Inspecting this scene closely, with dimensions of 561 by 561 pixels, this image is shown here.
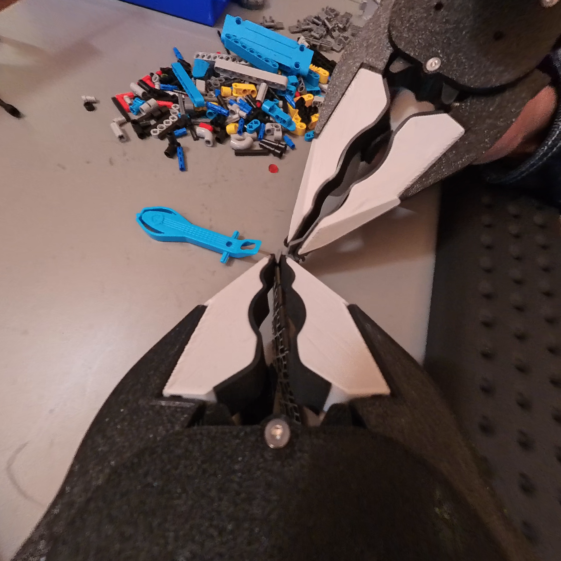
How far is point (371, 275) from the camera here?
0.615 feet

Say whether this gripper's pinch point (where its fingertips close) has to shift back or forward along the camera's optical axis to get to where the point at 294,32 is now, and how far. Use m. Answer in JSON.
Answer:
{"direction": "forward", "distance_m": 0.144}

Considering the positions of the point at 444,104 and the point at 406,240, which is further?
the point at 406,240

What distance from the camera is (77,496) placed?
4.5 centimetres

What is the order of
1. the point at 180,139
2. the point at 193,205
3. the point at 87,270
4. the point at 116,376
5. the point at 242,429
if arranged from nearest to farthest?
the point at 242,429, the point at 116,376, the point at 87,270, the point at 193,205, the point at 180,139

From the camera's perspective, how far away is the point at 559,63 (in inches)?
6.20

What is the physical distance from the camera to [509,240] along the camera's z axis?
189 millimetres

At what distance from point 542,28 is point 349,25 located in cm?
32.4

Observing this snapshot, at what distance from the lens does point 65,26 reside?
0.838 ft

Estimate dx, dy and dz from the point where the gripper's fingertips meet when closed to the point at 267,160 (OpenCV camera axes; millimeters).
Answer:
(-12, -97, 66)

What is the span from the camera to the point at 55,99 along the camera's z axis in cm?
21.7

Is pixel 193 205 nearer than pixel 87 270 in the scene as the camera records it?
No

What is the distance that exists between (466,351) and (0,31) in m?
0.515

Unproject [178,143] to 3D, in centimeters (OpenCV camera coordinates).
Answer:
(-9.0, -12.1, 20.7)

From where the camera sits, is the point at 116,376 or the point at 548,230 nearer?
the point at 116,376

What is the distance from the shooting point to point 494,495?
124 mm

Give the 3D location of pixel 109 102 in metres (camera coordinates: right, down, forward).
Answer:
(-0.162, -0.168, 0.223)

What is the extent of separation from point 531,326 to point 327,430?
19.7 cm

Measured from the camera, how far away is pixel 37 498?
12.0cm

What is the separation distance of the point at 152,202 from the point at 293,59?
0.648ft

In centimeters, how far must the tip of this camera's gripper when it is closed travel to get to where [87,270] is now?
13.6

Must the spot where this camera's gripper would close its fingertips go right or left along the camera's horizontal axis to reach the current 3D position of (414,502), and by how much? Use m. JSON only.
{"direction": "right", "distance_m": 0.024}

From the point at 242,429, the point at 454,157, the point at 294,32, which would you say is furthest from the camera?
the point at 294,32

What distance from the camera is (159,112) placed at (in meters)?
0.216

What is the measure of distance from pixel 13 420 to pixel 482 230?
338 mm

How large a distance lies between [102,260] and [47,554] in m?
0.168

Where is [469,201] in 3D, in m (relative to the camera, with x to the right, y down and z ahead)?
(0.163, -0.068, 0.203)
